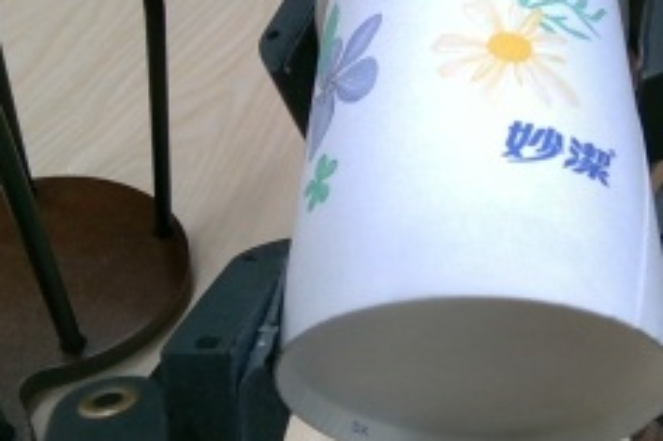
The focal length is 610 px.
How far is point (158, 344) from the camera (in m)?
0.235
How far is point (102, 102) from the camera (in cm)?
34.3
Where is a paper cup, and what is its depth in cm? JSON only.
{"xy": [478, 349], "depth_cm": 6.5}
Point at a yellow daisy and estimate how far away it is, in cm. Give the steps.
Position in the image: (495, 54)
Edge pixels: (438, 36), (562, 61)
Size in the image = √((562 - 438)² + (61 - 36)²) = 126 px
Real size ≈ 1.5 cm
Distance = focal length · real size / size in the image = 610 · 1.5 / 126 = 7.3 cm
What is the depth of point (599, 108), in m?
0.074
